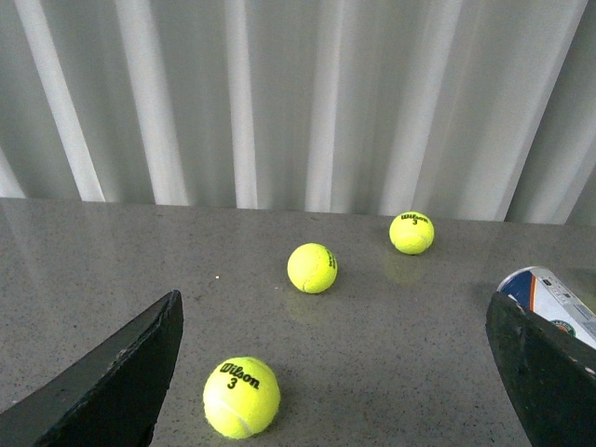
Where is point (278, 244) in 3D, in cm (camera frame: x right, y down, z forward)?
(-3.0, 2.5, 60.9)

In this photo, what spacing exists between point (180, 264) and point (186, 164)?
0.211 m

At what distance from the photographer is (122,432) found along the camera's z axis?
0.237 feet

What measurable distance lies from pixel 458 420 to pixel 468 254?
1.063 ft

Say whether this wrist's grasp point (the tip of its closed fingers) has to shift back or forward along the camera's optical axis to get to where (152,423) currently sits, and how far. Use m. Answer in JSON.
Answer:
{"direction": "back", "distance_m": 0.017}

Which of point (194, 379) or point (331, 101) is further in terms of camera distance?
point (331, 101)

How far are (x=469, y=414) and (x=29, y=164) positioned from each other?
2.665 feet

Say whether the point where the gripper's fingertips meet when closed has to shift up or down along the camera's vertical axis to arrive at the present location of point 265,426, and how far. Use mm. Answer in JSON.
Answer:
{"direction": "down", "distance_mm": 154}

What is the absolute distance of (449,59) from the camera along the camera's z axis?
562mm

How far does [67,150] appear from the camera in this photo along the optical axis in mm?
651

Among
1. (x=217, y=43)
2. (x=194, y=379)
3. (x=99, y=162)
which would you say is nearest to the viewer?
(x=194, y=379)

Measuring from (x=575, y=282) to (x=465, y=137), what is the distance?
0.288 m

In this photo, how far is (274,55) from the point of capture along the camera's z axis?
571 mm

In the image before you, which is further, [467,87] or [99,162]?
[99,162]

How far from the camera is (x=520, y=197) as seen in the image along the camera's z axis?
0.707m

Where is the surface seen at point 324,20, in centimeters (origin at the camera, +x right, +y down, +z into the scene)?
(3.9, -30.2, 53.7)

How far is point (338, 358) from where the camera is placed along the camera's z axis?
41.7 cm

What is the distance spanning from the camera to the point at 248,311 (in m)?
0.474

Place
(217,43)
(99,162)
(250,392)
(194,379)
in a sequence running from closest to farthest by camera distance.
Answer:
(250,392) → (194,379) → (217,43) → (99,162)

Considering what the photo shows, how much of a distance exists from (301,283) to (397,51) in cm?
38.6

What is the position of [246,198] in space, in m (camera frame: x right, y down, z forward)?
(-0.097, -0.057, 0.706)

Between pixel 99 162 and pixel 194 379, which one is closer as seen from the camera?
pixel 194 379

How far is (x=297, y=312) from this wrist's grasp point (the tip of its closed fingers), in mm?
386

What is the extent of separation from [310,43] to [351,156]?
0.197m

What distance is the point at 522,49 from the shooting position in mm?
556

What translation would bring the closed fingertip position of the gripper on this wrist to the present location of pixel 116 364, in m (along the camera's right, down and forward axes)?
(-0.043, 0.004, -0.032)

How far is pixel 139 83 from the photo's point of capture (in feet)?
1.906
